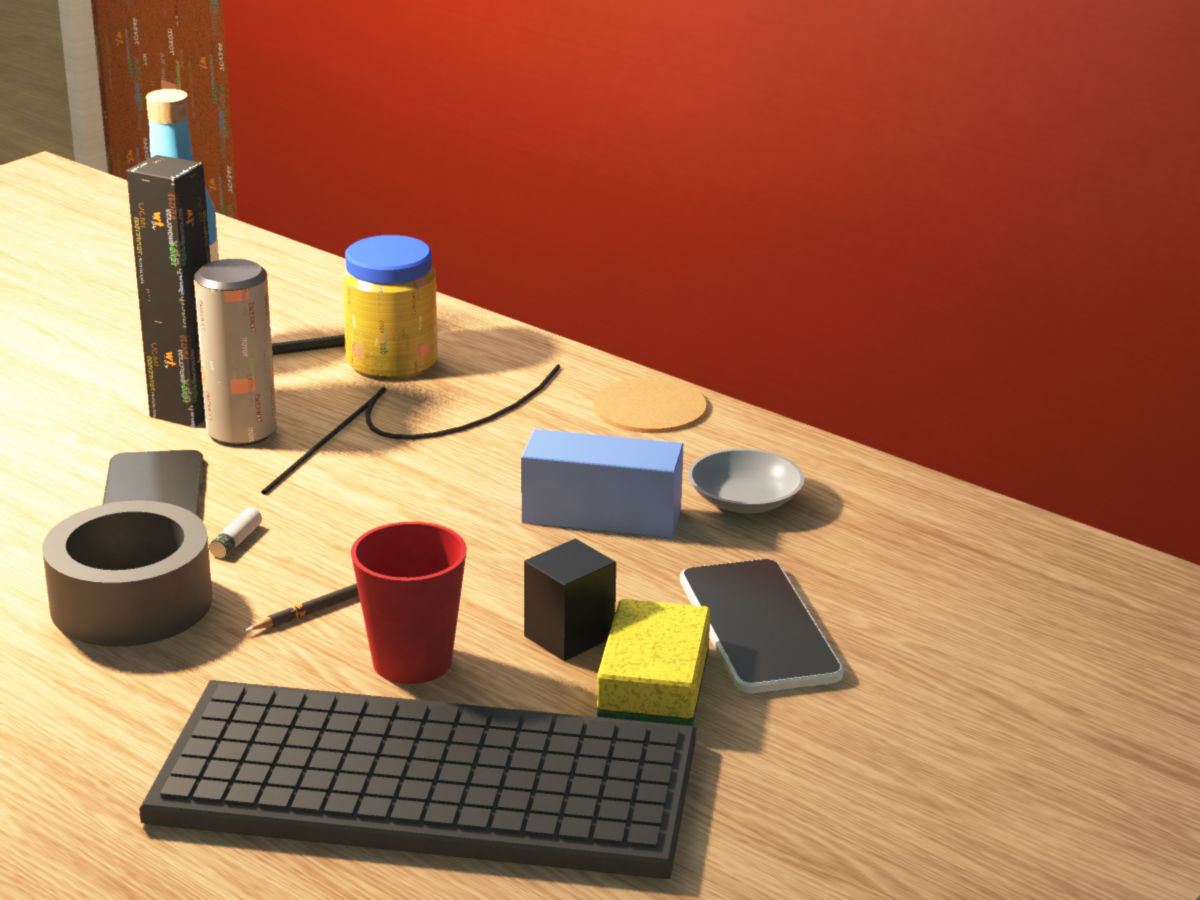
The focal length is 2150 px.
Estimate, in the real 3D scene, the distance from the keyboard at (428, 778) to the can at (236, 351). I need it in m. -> 0.47 m
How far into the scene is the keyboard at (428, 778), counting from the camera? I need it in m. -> 1.23 m
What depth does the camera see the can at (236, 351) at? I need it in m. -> 1.58 m
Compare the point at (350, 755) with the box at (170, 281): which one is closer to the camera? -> the point at (350, 755)
